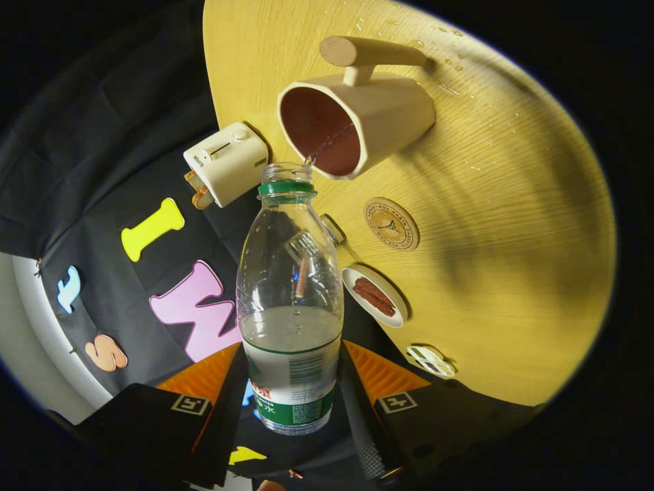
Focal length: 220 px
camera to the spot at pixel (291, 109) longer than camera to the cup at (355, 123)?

yes

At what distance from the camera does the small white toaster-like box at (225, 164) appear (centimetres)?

36.3

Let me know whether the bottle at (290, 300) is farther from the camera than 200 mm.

no

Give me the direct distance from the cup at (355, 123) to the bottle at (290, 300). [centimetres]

11.2

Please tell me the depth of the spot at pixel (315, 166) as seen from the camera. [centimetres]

17.7

